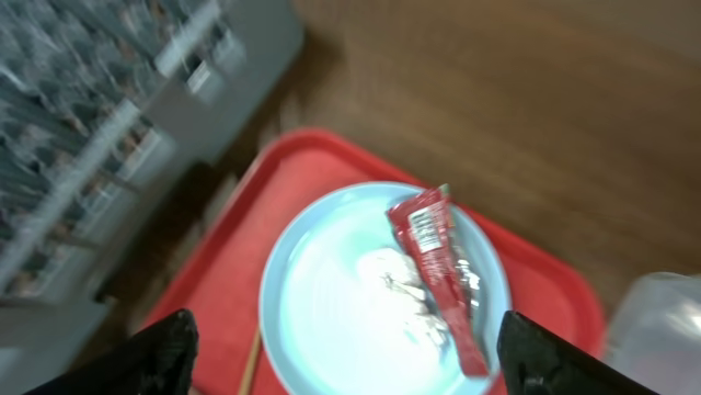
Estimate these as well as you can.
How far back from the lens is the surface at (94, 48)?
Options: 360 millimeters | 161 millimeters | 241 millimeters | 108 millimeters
360 millimeters
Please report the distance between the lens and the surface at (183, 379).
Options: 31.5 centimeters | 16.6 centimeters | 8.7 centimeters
8.7 centimeters
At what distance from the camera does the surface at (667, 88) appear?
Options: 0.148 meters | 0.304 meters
0.304 meters
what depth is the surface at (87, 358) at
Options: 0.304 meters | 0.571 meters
0.304 meters
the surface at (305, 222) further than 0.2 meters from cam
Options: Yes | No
Yes
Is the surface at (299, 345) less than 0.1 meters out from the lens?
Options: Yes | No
No
